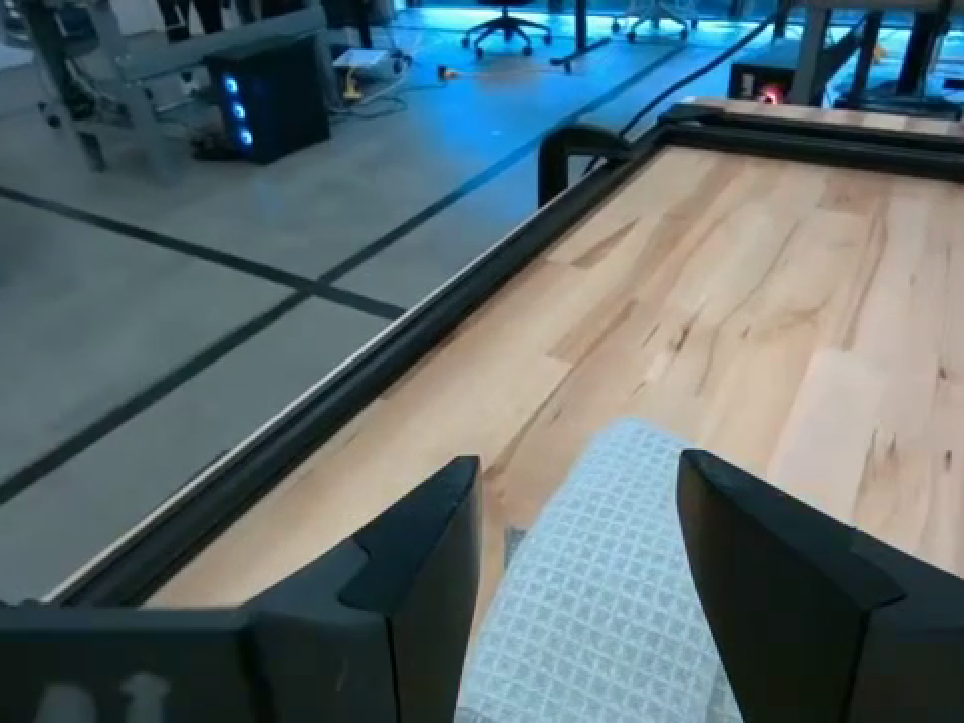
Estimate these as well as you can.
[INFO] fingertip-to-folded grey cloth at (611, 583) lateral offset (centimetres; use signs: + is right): 3
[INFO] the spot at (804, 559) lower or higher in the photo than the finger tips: lower
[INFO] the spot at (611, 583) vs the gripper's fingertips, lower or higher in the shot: lower
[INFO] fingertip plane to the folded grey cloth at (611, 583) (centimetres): 11
